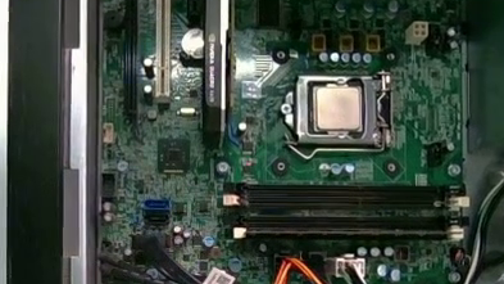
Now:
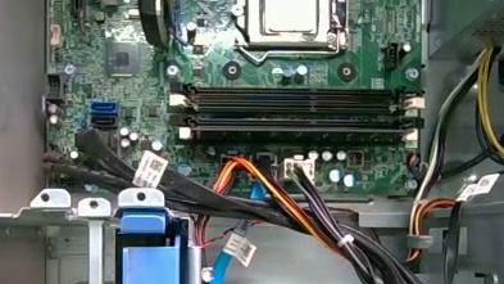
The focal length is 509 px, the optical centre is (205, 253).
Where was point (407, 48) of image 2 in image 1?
[450, 147]
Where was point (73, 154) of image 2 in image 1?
[127, 252]
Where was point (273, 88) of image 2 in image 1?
[321, 184]
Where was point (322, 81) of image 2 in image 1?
[367, 176]
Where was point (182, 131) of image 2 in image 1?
[236, 231]
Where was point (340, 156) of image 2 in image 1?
[388, 252]
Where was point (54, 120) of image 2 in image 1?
[108, 217]
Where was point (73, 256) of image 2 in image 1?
out of view
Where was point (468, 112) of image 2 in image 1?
out of view
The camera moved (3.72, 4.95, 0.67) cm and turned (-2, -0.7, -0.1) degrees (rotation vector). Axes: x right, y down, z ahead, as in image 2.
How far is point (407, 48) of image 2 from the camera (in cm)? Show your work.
In image 1: (450, 147)
Lens distortion: small
Corrected for the turn = (450, 147) rotated by (2, 0.7, 0.1) degrees = (460, 128)
Parallax in y = 128 − 48 = 80 px
Pixels from centre = 128 − 253 = -125 px
Depth = (focal length × move down − pixels from centre × move ahead) / parallax = (509 × 4.95 − (-125) × 0.67) / 80 = (2519.55 − (-83.75)) / 80 = 2603.3 / 80 = 32.5 cm
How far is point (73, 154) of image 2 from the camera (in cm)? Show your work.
In image 1: (127, 252)
Lens distortion: small
Corrected for the turn = (127, 252) rotated by (2, 0.7, 0.1) degrees = (133, 234)
Parallax in y = 234 − 154 = 80 px
Pixels from centre = 234 − 253 = -19 px
Depth = (focal length × move down − pixels from centre × move ahead) / parallax = (509 × 4.95 − (-19) × 0.67) / 80 = (2519.55 − (-12.73)) / 80 = 2532.28 / 80 = 31.7 cm
